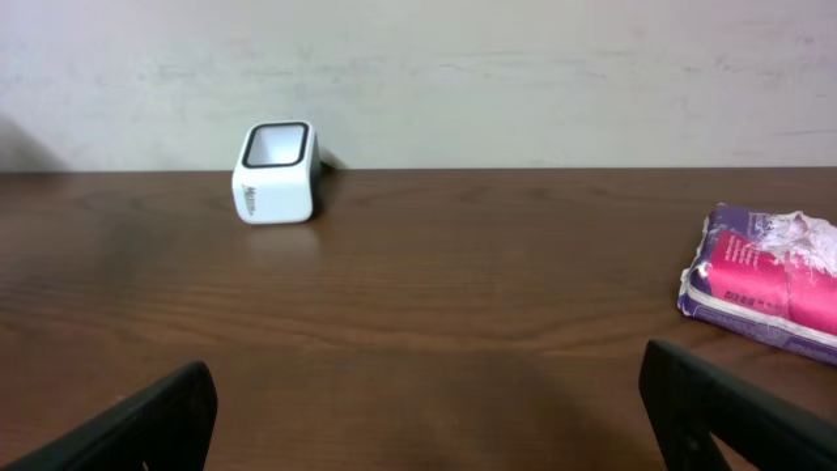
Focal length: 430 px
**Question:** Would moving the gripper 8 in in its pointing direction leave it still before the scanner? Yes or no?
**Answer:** yes

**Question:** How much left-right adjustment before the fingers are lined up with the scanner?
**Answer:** left: 6.1 in

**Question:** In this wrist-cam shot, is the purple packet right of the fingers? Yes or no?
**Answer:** yes

